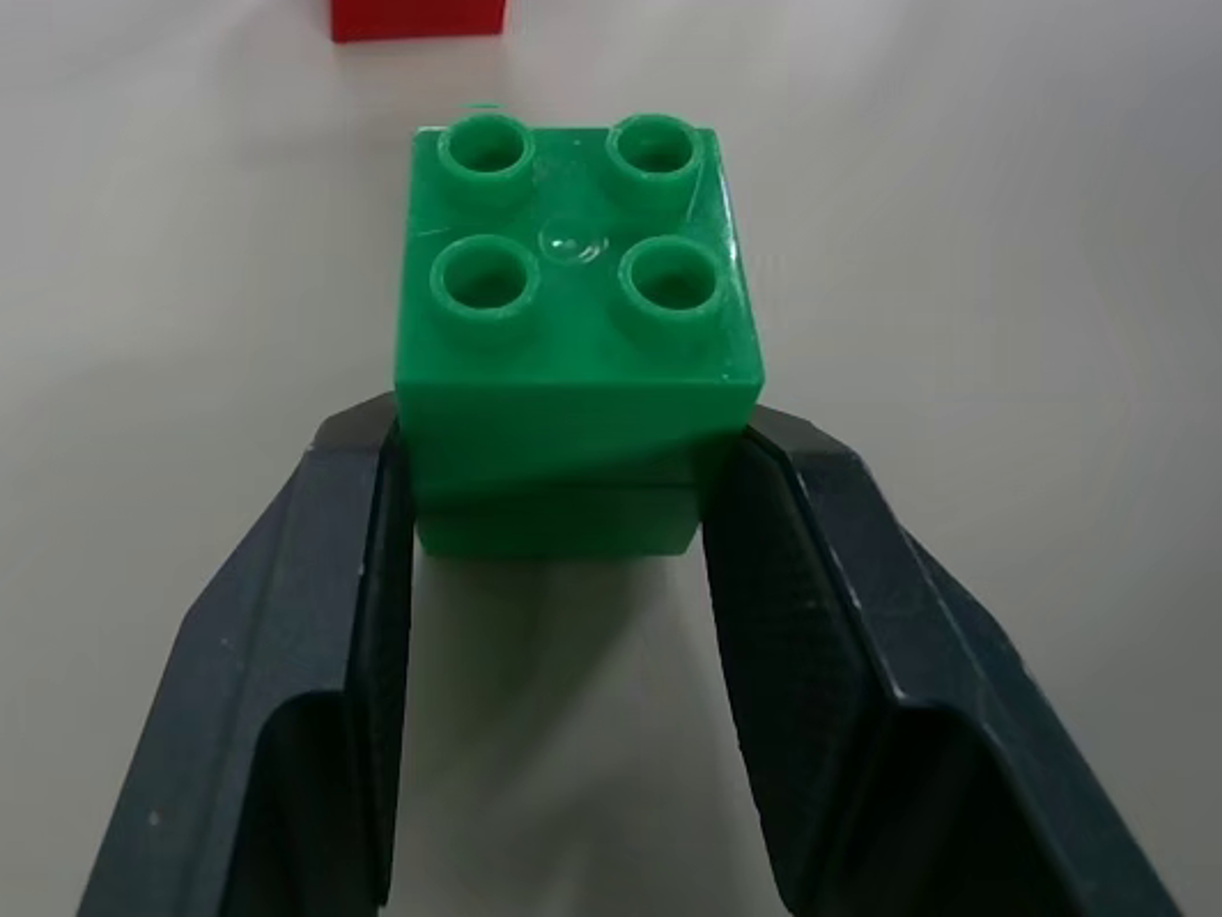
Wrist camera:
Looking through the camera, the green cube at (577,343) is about 8.0 centimetres away.
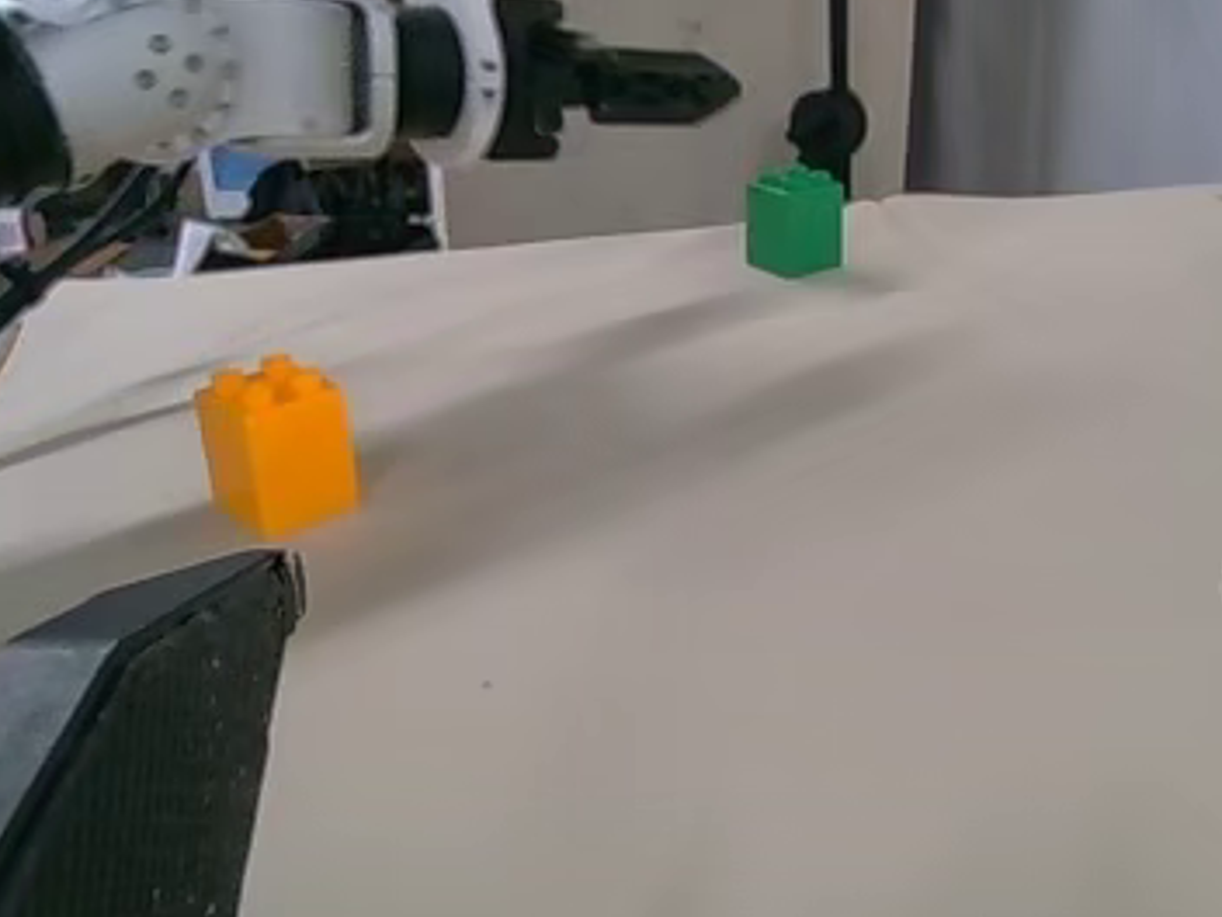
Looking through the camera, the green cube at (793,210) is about 59.9 centimetres away.
